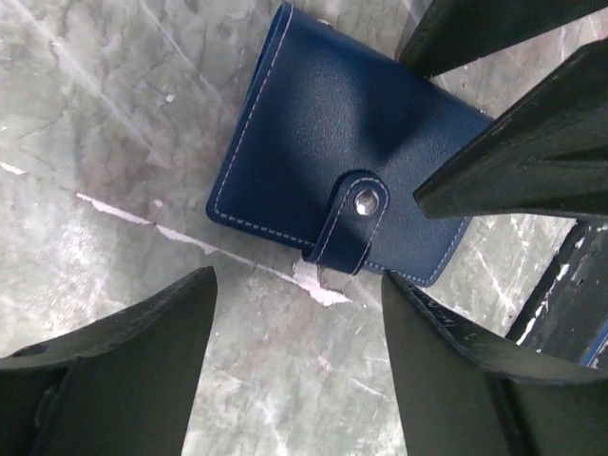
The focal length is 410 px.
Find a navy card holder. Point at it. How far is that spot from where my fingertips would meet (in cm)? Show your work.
Where the fingertips would meet: pixel (297, 278), depth ≈ 14.9 cm
Navy card holder: pixel (350, 128), depth ≈ 14.5 cm
Forward = object depth - fingertip depth = 14.5 - 14.9 = -0.4 cm
Right of the fingertips ≈ 1.9 cm
Down from the fingertips ≈ -5.3 cm
Total distance = sqrt(forward^2 + right^2 + down^2) = sqrt((-0.4)^2 + 1.9^2 + (-5.3)^2) = 5.6 cm
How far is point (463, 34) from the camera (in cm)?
14.0
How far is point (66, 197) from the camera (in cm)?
13.6
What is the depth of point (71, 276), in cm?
14.4
